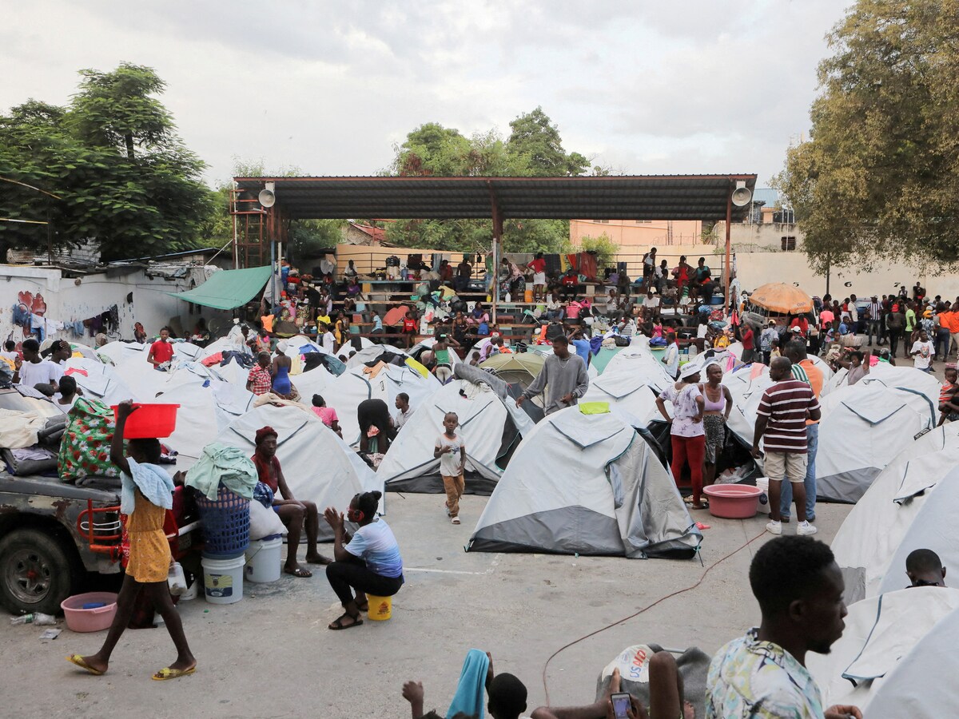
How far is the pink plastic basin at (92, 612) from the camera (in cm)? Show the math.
Endpoints: (60, 605), (116, 605)
True size ≈ 37.8 cm
Size in the image = 116 - 60 = 56 px
Focal length ≈ 870 px
Depth = focal length × true size / size in the image = 870 × 37.8 / 56 = 587.2 cm
